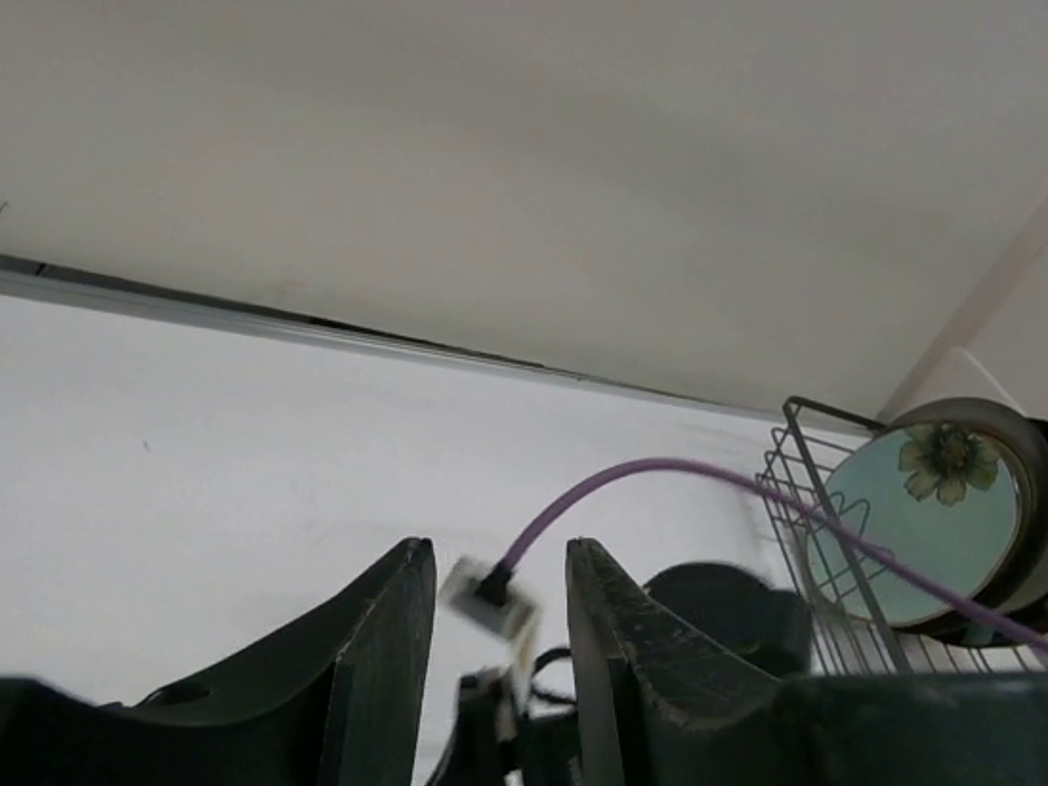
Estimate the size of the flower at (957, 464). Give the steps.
Physical size ≈ 8.6 cm
Edge pixels: (900, 464), (997, 464)
Size in the image = 997 - 900 = 97 px
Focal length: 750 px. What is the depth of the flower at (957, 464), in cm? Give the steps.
Distance from the camera = focal length * physical size / size in the image = 750 * 8.6 / 97 = 66.5 cm
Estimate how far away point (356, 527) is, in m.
0.561
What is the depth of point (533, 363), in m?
0.837
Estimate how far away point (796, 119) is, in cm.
70.2
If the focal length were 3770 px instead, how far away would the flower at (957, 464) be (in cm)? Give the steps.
Distance from the camera = focal length * physical size / size in the image = 3770 * 8.6 / 97 = 334.2 cm
